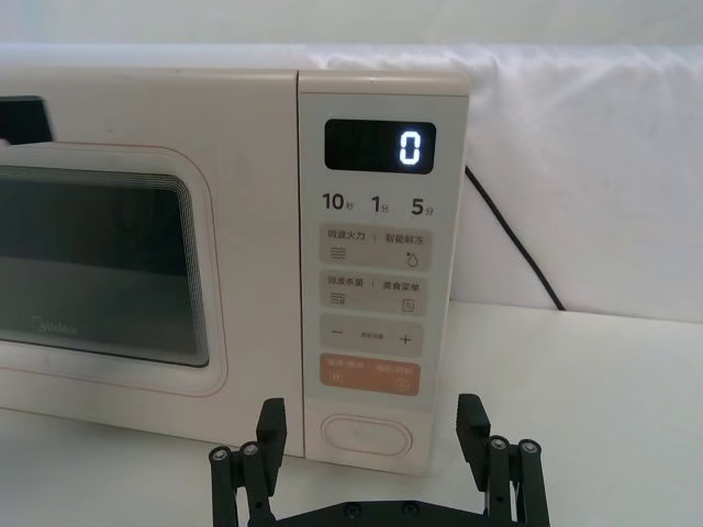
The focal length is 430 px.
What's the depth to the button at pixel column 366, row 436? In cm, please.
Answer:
That's 26.7 cm.
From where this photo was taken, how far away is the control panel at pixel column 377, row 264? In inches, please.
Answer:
Maybe 8.8 in.
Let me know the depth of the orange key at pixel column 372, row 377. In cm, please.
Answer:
It's 24.9 cm away.
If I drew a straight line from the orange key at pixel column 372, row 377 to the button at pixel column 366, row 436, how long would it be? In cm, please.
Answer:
Roughly 4.5 cm in a straight line.
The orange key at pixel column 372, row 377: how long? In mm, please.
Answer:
Around 58 mm, longest side.
